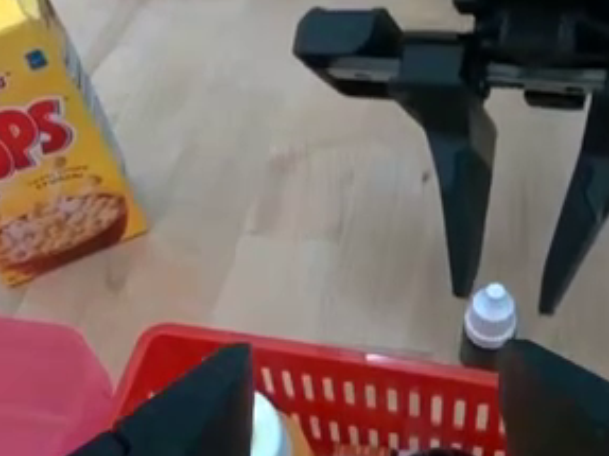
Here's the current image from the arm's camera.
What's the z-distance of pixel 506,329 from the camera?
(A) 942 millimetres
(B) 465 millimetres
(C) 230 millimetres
C
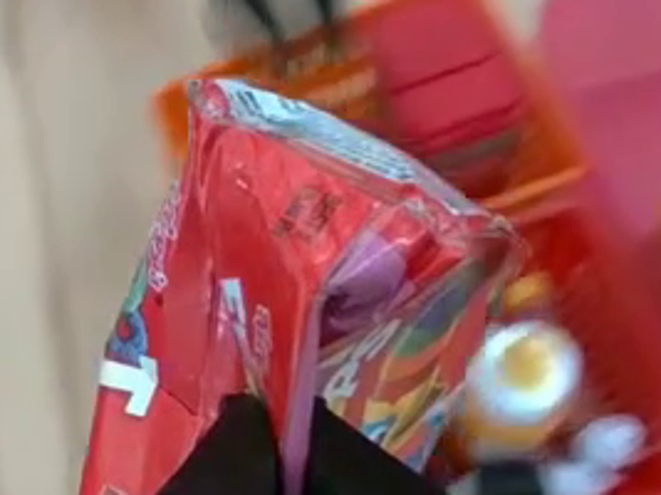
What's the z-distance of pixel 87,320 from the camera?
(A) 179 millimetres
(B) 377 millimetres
B
